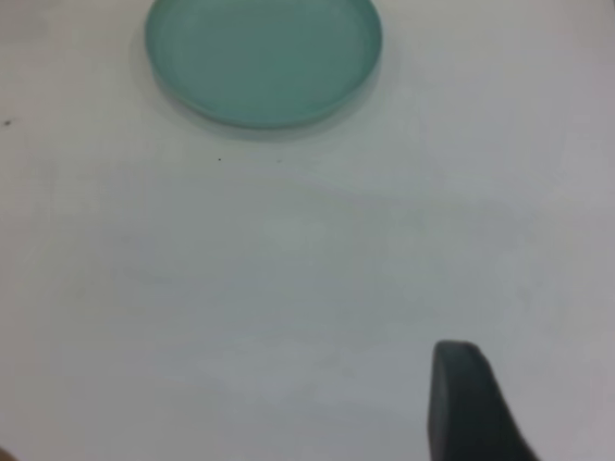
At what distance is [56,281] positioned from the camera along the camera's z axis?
465 millimetres

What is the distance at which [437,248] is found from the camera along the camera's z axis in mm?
492

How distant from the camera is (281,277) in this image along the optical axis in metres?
0.474

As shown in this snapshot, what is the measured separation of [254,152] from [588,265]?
0.866ft

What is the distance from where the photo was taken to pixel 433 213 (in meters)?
0.508

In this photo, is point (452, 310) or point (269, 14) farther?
point (269, 14)

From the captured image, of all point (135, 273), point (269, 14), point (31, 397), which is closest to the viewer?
point (31, 397)

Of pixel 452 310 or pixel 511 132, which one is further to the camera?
pixel 511 132

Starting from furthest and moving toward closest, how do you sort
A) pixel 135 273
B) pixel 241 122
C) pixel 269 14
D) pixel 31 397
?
pixel 269 14
pixel 241 122
pixel 135 273
pixel 31 397

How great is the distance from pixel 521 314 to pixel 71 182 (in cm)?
34.6

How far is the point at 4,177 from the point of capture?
0.505 m

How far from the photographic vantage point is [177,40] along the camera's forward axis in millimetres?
578

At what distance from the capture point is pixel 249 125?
0.533m

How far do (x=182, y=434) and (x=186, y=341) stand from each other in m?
0.061

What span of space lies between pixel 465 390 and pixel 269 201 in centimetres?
40.8

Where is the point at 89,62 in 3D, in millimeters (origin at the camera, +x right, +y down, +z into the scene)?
(-187, -145, 567)

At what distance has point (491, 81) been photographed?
1.894ft

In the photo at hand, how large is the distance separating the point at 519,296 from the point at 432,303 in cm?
6.2

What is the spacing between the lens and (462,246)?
0.494 meters

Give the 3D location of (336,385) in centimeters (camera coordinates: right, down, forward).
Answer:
(1.9, 10.2, 43.7)

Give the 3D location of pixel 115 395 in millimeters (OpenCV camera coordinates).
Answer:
(-124, 106, 427)

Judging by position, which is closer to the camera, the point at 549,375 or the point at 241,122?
the point at 549,375

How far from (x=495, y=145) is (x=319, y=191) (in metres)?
0.151
